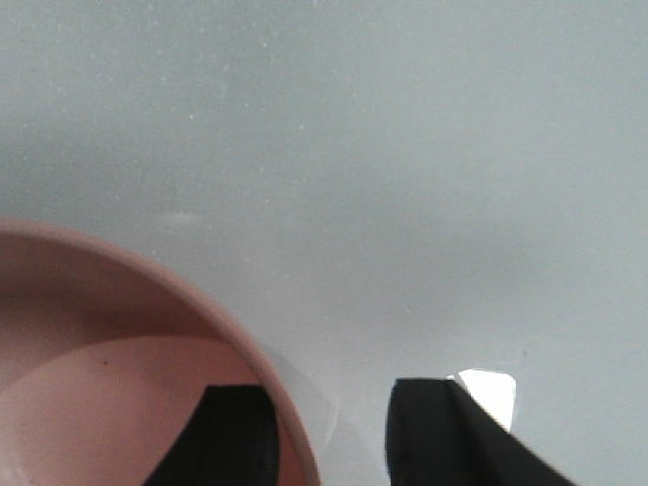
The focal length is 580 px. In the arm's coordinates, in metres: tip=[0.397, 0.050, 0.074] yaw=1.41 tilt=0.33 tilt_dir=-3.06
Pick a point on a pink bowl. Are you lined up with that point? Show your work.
Pink bowl: pixel (83, 354)
Going straight down, the gripper lands at: (346, 367)
Error right in the image ≈ -0.074 m
Error up in the image ≈ 0.007 m
Image right, in the arm's axes = (cos(yaw), sin(yaw)) = (cos(1.41), sin(1.41)) = (0.160, 0.987)
Image up, in the arm's axes = (-sin(yaw), cos(yaw)) = (-0.987, 0.160)
Move = error right × image right + error up × image up = -0.074 × (0.160, 0.987) + 0.007 × (-0.987, 0.160) = (-0.019, -0.072) m
Target = tip + move = (0.397, 0.050) + (-0.019, -0.072) = (0.378, -0.022) m
Distance to move = √((-0.019)² + (-0.072)²) = 0.074 m
Lined up (within 0.02 m)? 0.074 ≥ 0.02, so no
